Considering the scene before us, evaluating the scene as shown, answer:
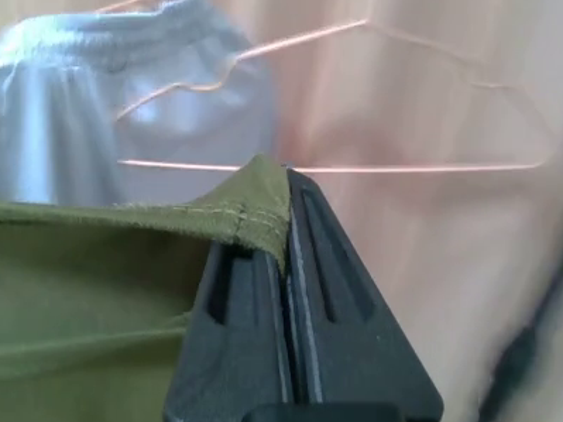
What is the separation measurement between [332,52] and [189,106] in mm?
242

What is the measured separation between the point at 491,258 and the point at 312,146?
0.945 ft

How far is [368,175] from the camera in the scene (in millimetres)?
663

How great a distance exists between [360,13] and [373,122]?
0.461ft

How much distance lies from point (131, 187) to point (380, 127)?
342mm

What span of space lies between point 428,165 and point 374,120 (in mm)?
93

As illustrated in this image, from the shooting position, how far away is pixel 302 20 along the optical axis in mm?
604

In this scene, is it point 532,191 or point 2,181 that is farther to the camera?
point 532,191

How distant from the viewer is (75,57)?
1.265 ft

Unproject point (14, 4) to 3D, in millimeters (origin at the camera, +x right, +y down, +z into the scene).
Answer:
(-456, -354, 734)

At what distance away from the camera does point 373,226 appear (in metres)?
0.688

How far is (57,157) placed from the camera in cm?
41.2

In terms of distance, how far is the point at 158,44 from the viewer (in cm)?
41.6

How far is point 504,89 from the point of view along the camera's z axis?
570mm

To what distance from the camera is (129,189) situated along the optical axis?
47.6 centimetres

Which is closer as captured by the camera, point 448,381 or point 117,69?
point 117,69

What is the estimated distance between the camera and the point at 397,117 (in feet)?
2.038

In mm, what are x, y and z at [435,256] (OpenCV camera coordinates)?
(216, 64, 673)

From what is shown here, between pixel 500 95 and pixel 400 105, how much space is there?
0.379 feet

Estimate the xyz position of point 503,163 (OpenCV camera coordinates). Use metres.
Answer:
(0.276, -0.061, 0.601)

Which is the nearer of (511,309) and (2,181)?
(2,181)
